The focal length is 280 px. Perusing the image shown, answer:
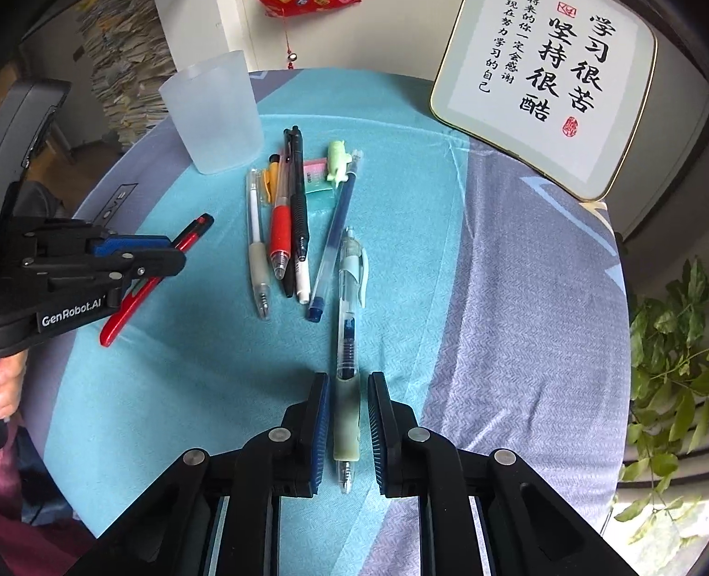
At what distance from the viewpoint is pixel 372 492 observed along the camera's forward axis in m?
0.103

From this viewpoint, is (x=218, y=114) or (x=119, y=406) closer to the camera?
(x=119, y=406)

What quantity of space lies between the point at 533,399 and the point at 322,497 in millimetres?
117

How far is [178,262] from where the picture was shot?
157mm

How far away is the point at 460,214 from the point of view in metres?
0.181

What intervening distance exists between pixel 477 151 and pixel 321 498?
275mm

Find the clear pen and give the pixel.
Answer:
(348,361)

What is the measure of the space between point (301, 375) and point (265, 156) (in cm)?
19.1

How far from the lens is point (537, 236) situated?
0.172 meters

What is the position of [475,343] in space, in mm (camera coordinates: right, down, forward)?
(64, 28, 137)

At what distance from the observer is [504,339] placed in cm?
13.7

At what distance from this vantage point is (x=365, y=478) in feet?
0.349

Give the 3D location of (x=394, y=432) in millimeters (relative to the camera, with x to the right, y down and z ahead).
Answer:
(12, 43, 76)

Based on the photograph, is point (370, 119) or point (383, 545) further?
point (370, 119)

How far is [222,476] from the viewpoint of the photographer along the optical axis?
2.29 inches

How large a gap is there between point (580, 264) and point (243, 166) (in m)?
0.282

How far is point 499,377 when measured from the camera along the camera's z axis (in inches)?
5.01

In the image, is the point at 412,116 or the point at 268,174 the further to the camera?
the point at 412,116
